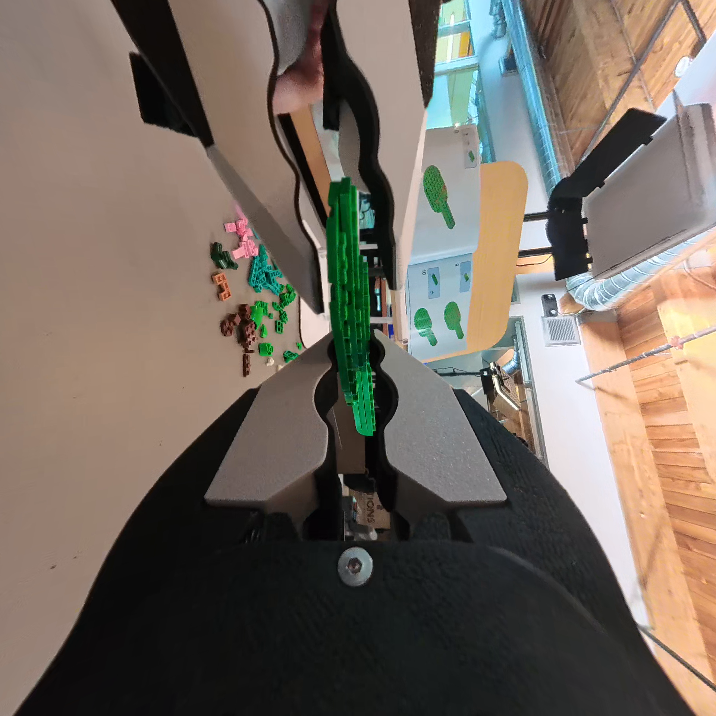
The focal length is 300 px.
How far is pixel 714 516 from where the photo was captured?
8.650 feet

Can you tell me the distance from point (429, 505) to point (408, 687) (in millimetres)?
30

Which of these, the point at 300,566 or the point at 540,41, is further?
the point at 540,41

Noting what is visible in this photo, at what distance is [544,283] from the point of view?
158.75 inches

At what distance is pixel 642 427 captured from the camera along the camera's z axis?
335.5cm

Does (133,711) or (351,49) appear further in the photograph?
(351,49)

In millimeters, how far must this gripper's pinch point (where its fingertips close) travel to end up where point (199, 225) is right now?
199

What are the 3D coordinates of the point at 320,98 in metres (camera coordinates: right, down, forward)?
(-0.018, -0.127, 0.147)

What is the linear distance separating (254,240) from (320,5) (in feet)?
0.87

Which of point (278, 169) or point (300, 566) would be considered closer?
point (300, 566)

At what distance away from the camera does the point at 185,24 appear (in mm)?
80

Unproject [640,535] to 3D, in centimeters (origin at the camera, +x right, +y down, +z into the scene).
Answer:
(293.3, 184.5, 311.9)

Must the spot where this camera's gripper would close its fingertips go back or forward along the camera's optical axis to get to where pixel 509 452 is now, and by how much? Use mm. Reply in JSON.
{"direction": "back", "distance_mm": 79}

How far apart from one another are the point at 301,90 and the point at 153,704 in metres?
0.19

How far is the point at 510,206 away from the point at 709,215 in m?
0.30

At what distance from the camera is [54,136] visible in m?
0.15

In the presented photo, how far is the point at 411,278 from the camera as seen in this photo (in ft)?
1.70

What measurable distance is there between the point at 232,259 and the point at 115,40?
0.16 meters

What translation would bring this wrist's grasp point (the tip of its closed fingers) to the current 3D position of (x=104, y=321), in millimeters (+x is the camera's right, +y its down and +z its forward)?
(-145, -8, 20)

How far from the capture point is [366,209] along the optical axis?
616 millimetres

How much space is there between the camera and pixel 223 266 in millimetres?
279

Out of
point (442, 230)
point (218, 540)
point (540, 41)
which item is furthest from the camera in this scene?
point (540, 41)

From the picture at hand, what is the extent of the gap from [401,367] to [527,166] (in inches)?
222.05

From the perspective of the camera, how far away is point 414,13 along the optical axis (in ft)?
0.31

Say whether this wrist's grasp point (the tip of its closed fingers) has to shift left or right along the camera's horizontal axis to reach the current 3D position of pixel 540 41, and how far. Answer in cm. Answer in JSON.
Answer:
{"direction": "right", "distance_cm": 294.9}

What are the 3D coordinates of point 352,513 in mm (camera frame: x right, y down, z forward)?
(-11, 294, 568)

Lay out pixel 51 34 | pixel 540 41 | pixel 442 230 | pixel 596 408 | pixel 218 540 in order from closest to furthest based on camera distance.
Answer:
pixel 218 540, pixel 51 34, pixel 442 230, pixel 596 408, pixel 540 41
